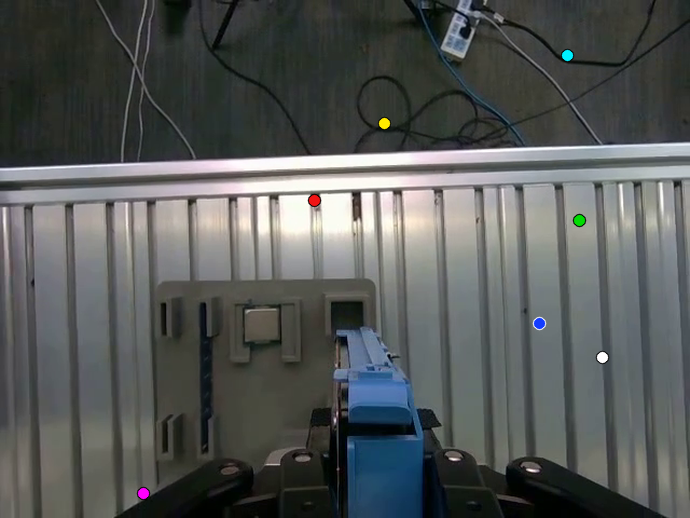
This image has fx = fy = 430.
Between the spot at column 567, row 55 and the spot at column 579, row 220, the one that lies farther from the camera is the spot at column 567, row 55.
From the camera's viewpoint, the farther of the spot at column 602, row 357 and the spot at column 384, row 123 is the spot at column 384, row 123.
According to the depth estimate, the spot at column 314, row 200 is 42.2 centimetres from the camera.
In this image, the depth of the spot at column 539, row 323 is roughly 41.6 centimetres.
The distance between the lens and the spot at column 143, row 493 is 40.3 centimetres.
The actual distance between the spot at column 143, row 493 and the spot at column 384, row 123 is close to 111.9 centimetres.
